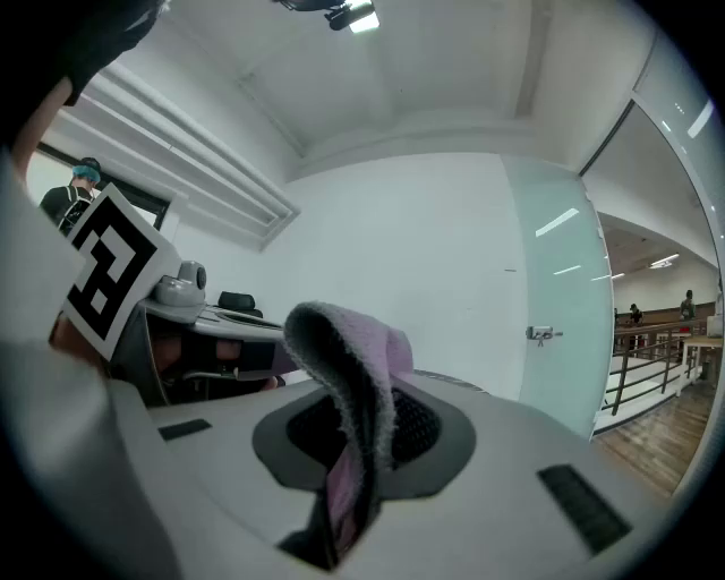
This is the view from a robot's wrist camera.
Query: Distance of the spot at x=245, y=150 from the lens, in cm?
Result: 126.1 centimeters
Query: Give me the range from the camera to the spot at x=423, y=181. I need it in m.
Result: 1.227 meters
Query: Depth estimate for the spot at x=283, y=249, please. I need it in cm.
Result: 159.6 centimeters
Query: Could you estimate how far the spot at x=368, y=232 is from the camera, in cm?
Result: 131.5 centimeters
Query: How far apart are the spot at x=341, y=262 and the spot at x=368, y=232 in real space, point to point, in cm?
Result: 31.9 centimeters
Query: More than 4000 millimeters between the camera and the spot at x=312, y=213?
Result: no
